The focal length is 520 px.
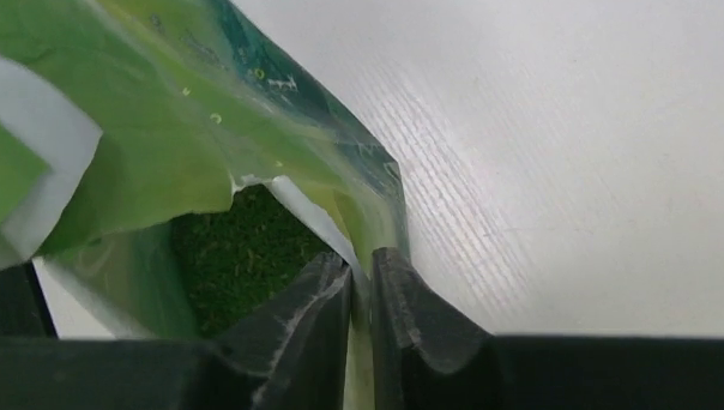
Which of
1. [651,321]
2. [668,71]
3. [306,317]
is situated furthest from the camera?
[668,71]

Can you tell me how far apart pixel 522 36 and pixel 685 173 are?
0.459 feet

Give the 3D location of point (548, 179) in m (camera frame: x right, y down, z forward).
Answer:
(0.123, -0.017, 0.338)

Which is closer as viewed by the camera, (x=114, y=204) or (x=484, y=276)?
(x=114, y=204)

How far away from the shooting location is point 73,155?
10.0cm

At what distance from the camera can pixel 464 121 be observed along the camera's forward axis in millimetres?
354

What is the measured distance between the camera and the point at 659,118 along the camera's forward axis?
334mm

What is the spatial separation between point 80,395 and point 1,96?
8.5cm

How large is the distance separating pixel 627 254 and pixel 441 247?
0.116m

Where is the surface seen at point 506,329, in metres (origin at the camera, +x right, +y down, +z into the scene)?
(0.091, 0.078, 0.326)

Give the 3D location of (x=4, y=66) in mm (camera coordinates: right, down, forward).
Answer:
(-68, -26, 97)

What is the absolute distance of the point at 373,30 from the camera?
0.377 meters

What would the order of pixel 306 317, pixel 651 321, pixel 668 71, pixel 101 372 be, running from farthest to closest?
1. pixel 668 71
2. pixel 651 321
3. pixel 306 317
4. pixel 101 372

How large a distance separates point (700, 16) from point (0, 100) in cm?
40.0

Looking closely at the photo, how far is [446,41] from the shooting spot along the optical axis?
366mm

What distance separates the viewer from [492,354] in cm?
3.6

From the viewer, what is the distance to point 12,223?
0.300 feet

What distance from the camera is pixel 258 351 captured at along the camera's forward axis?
0.240 feet

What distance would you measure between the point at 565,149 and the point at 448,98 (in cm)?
8.5

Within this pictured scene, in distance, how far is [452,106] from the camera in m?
0.357

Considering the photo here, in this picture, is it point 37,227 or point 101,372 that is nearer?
point 101,372

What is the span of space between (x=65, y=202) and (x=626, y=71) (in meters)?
0.350
